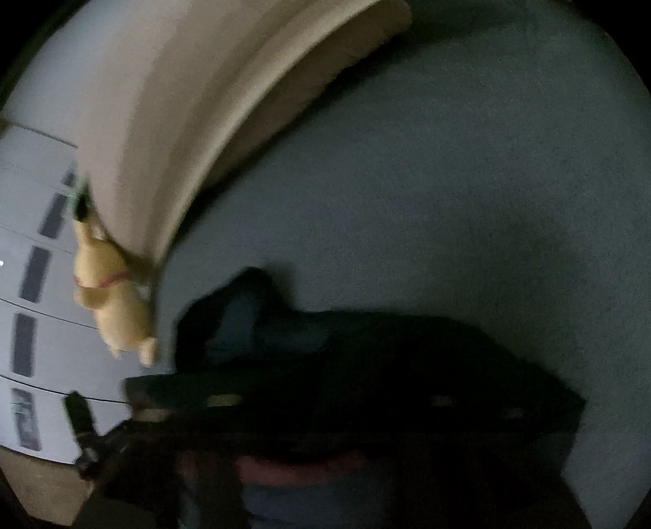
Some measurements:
<question>What's the depth of pixel (336, 151) in this frame, in inches? Digits only.</question>
<answer>8.2</answer>
<question>What's the depth of pixel (304, 270) in this frame, in inches? Digits only.</question>
<answer>7.8</answer>
<question>What's the depth of pixel (124, 335) in this frame, in inches? Digits only.</question>
<answer>14.8</answer>
<question>What's the depth of pixel (364, 238) in this frame, in inches? Digits only.</question>
<answer>6.6</answer>
<question>What's the depth of pixel (156, 263) in this frame, in inches? Digits only.</question>
<answer>19.1</answer>
